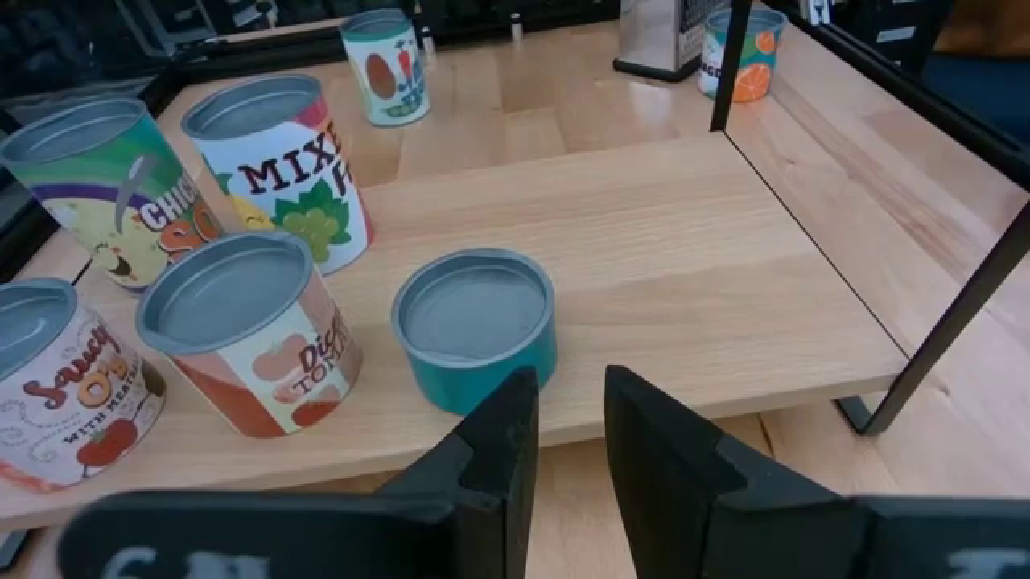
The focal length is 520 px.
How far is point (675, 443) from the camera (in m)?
0.07
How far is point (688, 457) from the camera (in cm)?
6.7
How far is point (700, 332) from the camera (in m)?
0.22
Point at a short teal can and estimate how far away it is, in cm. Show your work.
Position in the image: (475, 328)
Edges: (406, 353), (554, 297)
Size in the image = sqrt((554 - 406)^2 + (353 - 297)^2) = 158 px
Actual size: about 6.0 cm
Distance = focal length * actual size / size in the image = 520 * 6.0 / 158 = 19.7 cm
